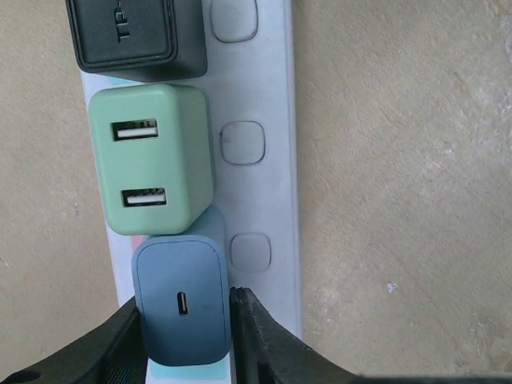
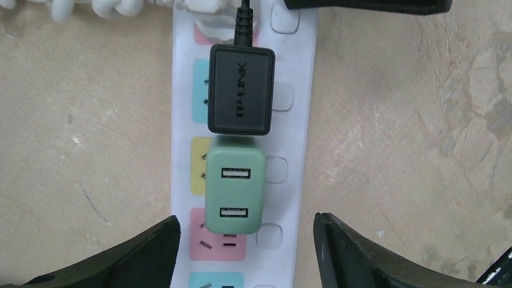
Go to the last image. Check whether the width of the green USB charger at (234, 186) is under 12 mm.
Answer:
Nope.
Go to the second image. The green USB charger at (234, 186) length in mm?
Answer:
41 mm.
